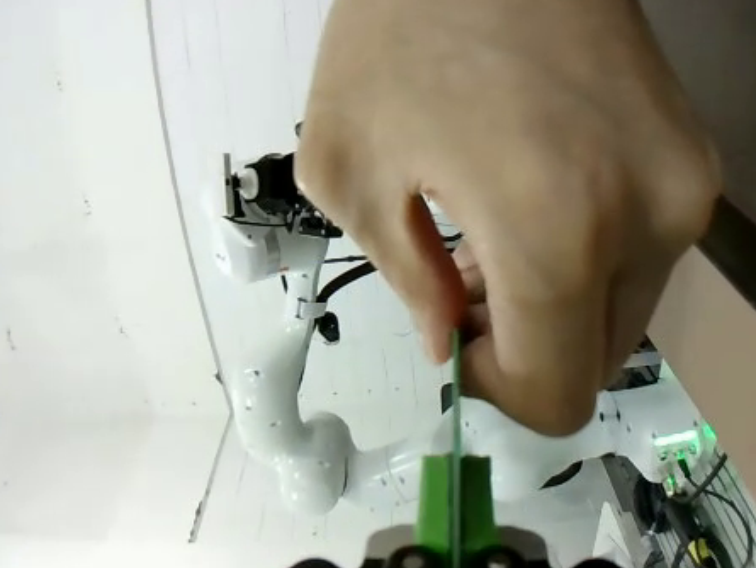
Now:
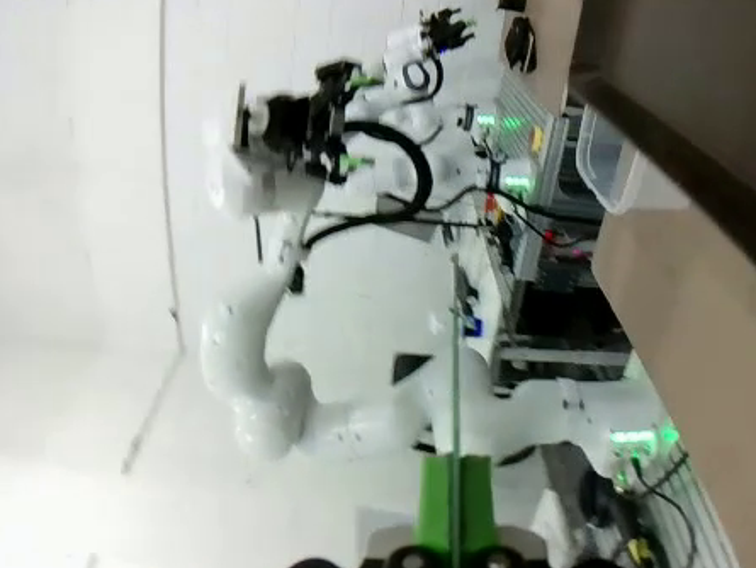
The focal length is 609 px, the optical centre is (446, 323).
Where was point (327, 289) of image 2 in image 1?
[365, 335]
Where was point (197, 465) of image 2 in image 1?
[261, 524]
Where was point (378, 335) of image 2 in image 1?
[422, 373]
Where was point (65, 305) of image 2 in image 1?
[110, 385]
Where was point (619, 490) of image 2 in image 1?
[670, 494]
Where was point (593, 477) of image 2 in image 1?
[645, 484]
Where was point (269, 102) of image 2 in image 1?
[255, 167]
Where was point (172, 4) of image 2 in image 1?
[167, 78]
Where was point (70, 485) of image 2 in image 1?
[138, 560]
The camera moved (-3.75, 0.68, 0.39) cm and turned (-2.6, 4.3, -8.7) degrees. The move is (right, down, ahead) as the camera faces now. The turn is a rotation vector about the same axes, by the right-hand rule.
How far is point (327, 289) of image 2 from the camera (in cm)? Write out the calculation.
In image 1: (365, 335)
Lens distortion: small
With the camera's turn undone = (365, 335) rotated by (2.6, -4.3, 8.7) degrees = (319, 291)
Disparity in x = 319 - 327 = -8 px, too small to triangulate
Depth ≈ 350.3 cm
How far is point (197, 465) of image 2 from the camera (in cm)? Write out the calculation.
In image 1: (261, 524)
Lens distortion: too large to triangulate
Depth ≈ 305.9 cm
